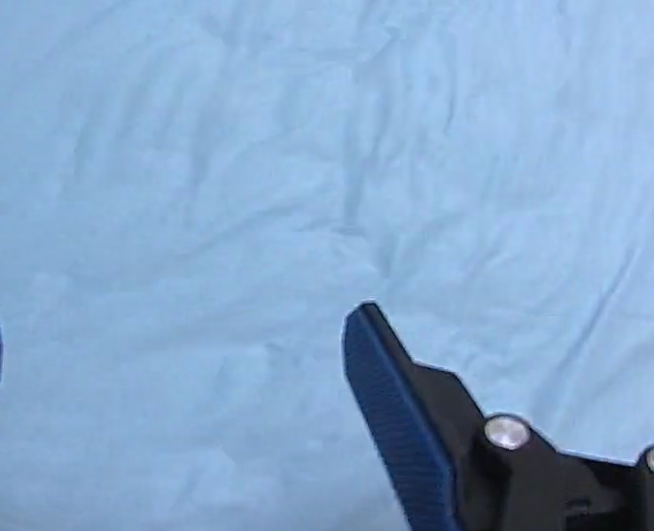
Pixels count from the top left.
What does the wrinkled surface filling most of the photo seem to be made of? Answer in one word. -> Fabric
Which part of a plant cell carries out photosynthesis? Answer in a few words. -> The chloroplast
distance from the light blue sheet @ (362,65) to pixel (202,529) (mm)? -> 437 millimetres.
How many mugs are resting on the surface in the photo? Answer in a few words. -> None at all
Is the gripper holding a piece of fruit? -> No, there is no fruit in view.
